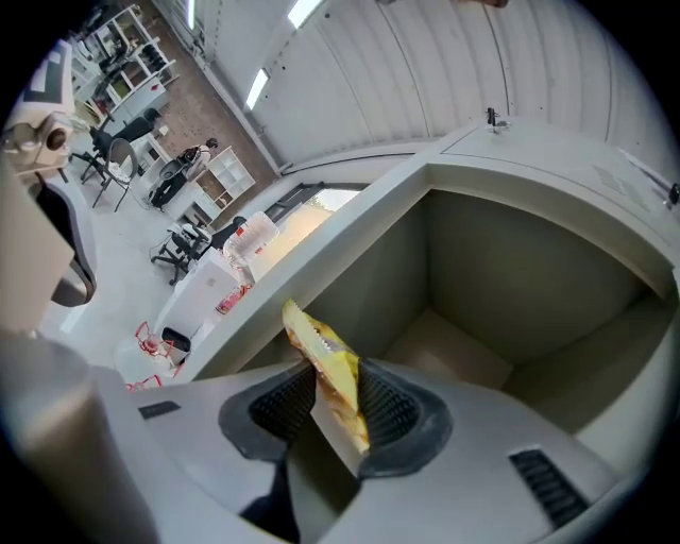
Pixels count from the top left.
Relative to the point at (440, 293), the point at (424, 334) is further back by 0.08 m.
Relative to the point at (230, 347), the point at (402, 342) is further back by 0.30 m.
Relative to the point at (443, 186), the point at (290, 221) is further back by 2.15 m.
Relative to the camera, the point at (305, 184) sits at a depth of 3.31 m.
